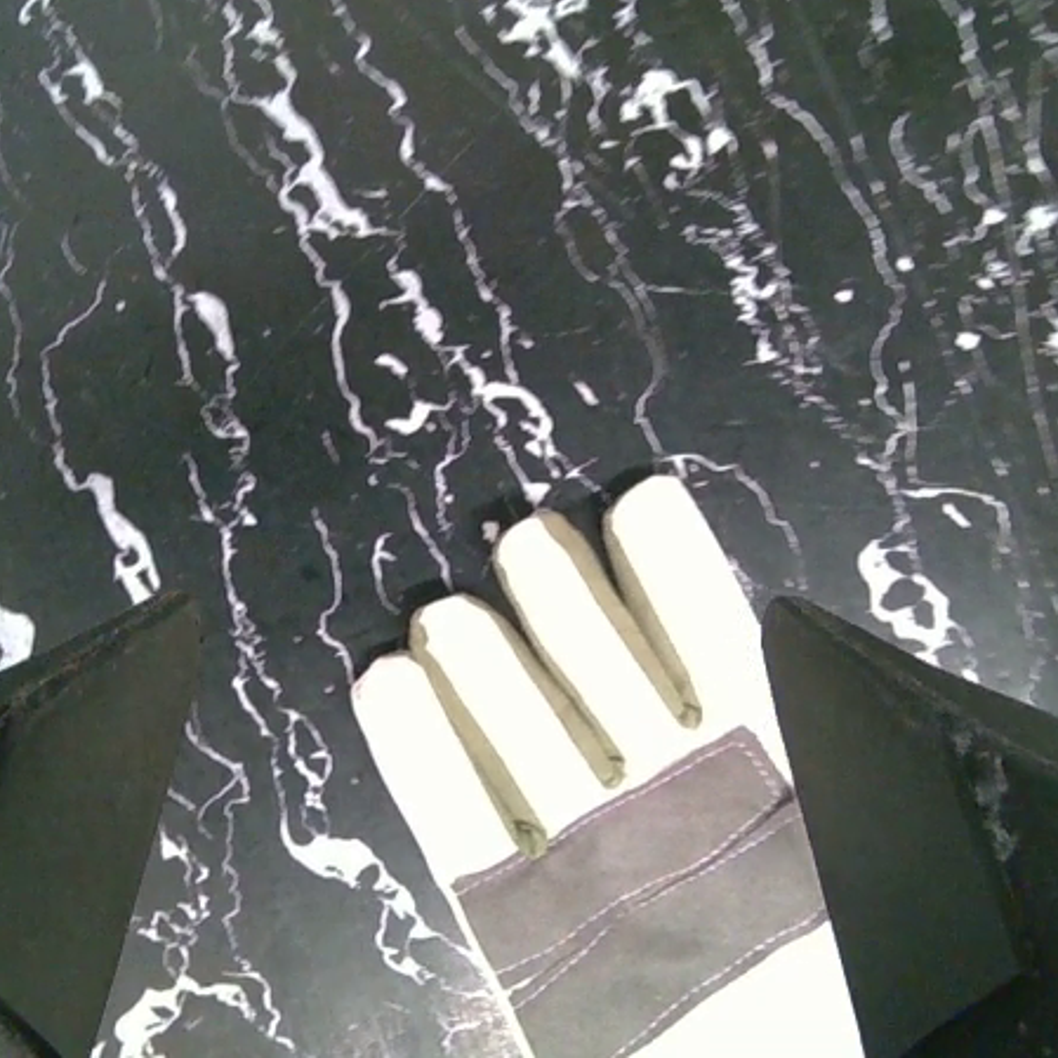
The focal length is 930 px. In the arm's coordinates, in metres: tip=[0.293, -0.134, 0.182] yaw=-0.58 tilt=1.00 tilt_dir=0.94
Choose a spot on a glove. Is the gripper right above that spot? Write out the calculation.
Glove: at (587, 769)
Spot straight below the gripper: (446, 618)
Offset right in the image ≈ 0.048 m
Offset up in the image ≈ -0.050 m
Image right, in the arm's axes = (cos(yaw), sin(yaw)) = (cos(-0.58), sin(-0.58)) = (0.836, -0.548)
Image up, in the arm's axes = (-sin(yaw), cos(yaw)) = (0.548, 0.836)
Move = offset right × image right + offset up × image up = 0.048 × (0.836, -0.548) + (-0.050) × (0.548, 0.836) = (0.013, -0.068) m
Goal = tip + move = (0.293, -0.134) + (0.013, -0.068) = (0.306, -0.202) m
Length of the move = √(0.013² + (-0.068)²) = 0.069 m
Lined up (within 0.02 m)? 0.069 ≥ 0.02, so no
